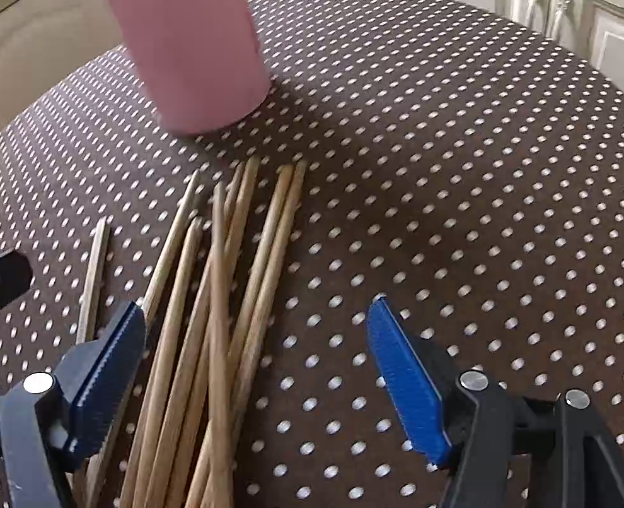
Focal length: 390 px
**What's the distance between pixel [52, 220] and pixel [220, 220] (millimeters)?**
Approximately 120 mm.

**Roughly how far is pixel [43, 309] from pixel [224, 135] in the actual scene (millimeters)?**
Around 146 mm.

**What distance is pixel [52, 220] from the camera at (millimeters)?**
That's 203 mm.

**Estimate the camera's range to pixel [195, 50]. In millimeters, please.**
I'd say 179 mm.

**Depth-wise, which is further back, pixel [376, 89] or pixel [220, 220]?**
Pixel [376, 89] is the farther one.

**Give the depth of pixel [43, 309] relative to the camera. In millimeters, please.**
Maybe 169 mm.

**Find the depth of pixel [224, 135]. In millimeters, please.**
Depth: 221 mm.

**Along the viewing direction, how far away is pixel [510, 91] (millimeters)?**
Estimated at 210 mm.

